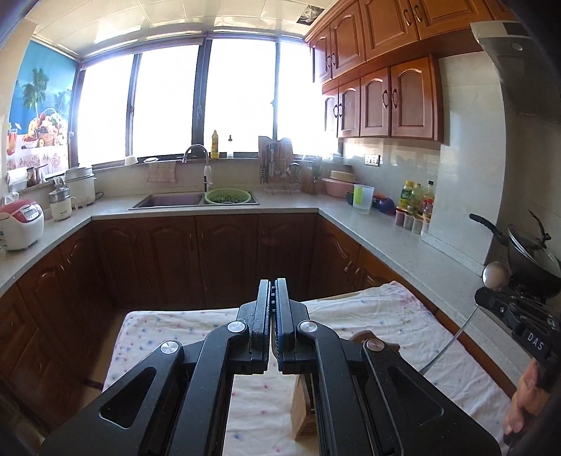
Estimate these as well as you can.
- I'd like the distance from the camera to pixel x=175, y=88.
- Approx. 4.8 ft.
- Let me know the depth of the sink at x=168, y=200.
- Approx. 4.8 ft.
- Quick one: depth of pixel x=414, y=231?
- Approx. 3.0 ft.
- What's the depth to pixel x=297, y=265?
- Approx. 4.6 ft.
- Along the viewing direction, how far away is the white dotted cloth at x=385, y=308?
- Approx. 1.6 ft.
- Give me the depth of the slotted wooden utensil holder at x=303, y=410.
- Approx. 0.6 ft.
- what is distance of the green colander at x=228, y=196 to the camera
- Approx. 4.6 ft.
